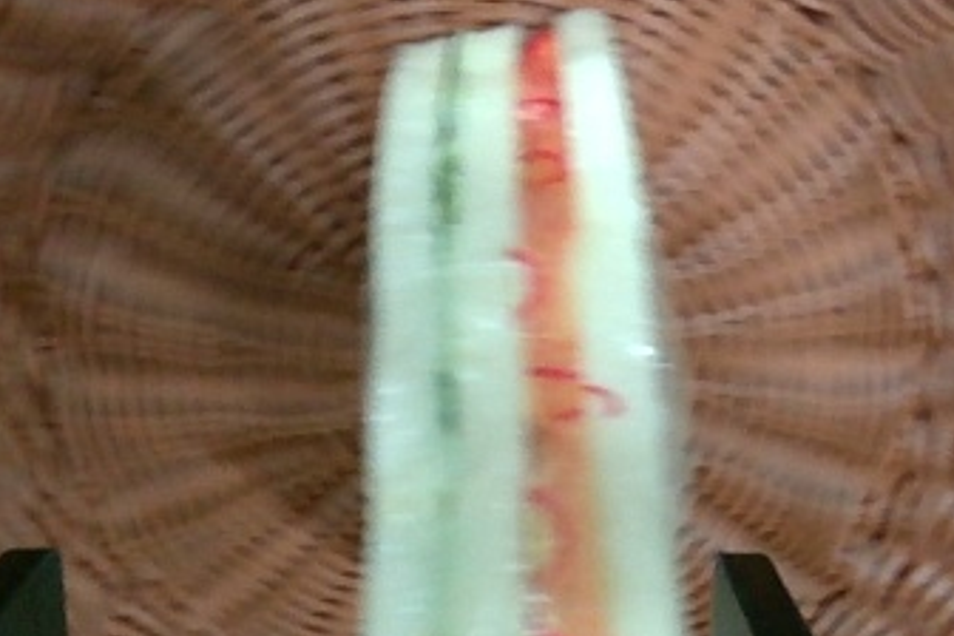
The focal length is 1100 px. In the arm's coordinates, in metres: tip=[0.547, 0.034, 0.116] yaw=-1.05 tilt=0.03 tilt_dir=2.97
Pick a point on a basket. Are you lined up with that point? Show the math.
Basket: at (69, 273)
Going straight down, the gripper lands at: (404, 526)
Offset right in the image ~ -0.088 m
Offset up in the image ~ 0.020 m
Image right, in the arm's axes = (cos(yaw), sin(yaw)) = (cos(-1.05), sin(-1.05)) = (0.498, -0.867)
Image up, in the arm's axes = (-sin(yaw), cos(yaw)) = (0.867, 0.498)
Move = offset right * image right + offset up * image up = -0.088 * (0.498, -0.867) + 0.020 * (0.867, 0.498) = (-0.026, 0.086) m
New position = tip + move = (0.547, 0.034) + (-0.026, 0.086) = (0.521, 0.120) m
Length of the move = sqrt((-0.026)**2 + 0.086**2) = 0.090 m
Lined up (within 0.02 m)? 0.090 >= 0.02, so no
